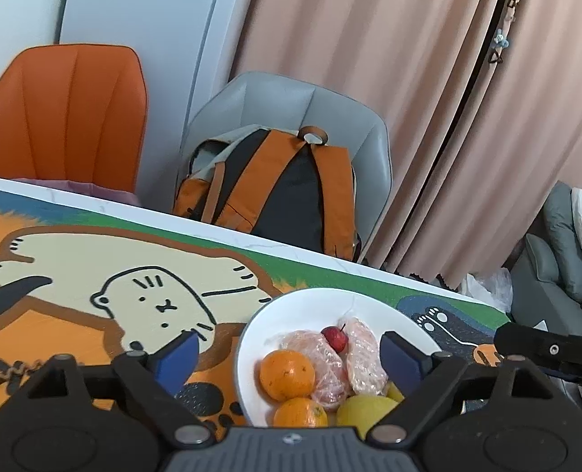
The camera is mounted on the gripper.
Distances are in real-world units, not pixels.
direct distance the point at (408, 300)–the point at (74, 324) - 0.391 m
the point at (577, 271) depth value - 1.406 m
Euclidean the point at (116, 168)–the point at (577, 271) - 2.248 m
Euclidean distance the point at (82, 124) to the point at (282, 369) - 0.868 m
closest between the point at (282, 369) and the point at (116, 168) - The point at (282, 369)
